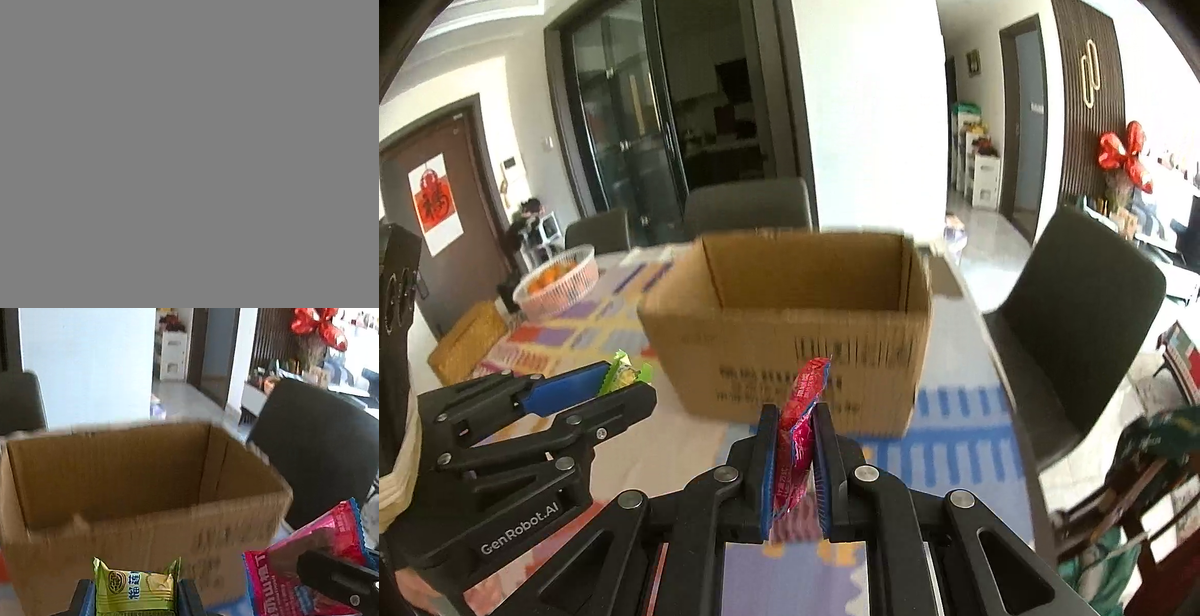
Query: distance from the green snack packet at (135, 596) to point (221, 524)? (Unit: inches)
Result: 5.3 inches
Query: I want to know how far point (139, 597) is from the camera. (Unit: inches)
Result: 4.2 inches
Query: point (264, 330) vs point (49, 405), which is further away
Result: point (264, 330)
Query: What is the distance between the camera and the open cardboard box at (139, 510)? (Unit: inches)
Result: 15.2 inches
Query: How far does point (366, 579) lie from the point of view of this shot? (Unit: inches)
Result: 4.6 inches
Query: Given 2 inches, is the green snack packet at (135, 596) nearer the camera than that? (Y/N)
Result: N
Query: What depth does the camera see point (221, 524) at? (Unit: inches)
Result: 9.2 inches
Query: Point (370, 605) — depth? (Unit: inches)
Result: 4.1 inches
